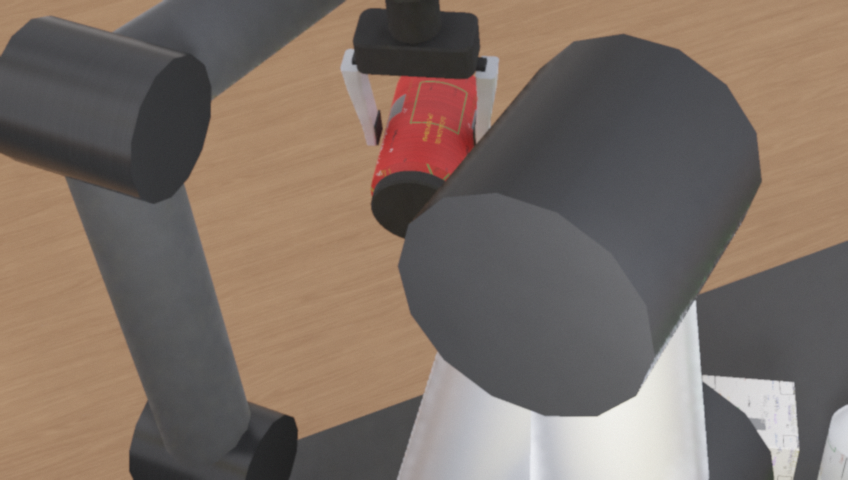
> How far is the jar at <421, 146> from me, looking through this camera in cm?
The jar at <421, 146> sits about 145 cm away.
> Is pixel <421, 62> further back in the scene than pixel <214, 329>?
yes
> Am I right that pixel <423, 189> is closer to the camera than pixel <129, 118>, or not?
no
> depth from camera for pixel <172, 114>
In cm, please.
It's 94 cm away.
